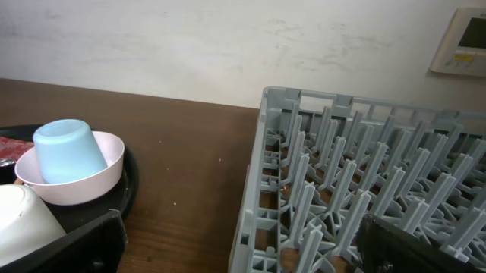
[request] To tow the light blue cup further from the centre of the photo, which side of it should the rope be tied to, right or left?
A. right
B. left
[reply] B
[request] Suppose a half-photo thumbnail must exclude the light blue cup. Which half, left or right, should it show?
A. left
B. right
[reply] B
[request] Suppose the white bowl near (78, 192) moved straight down the image without any sideways drift. Would it end up in the right half of the frame?
A. no
B. yes
[reply] A
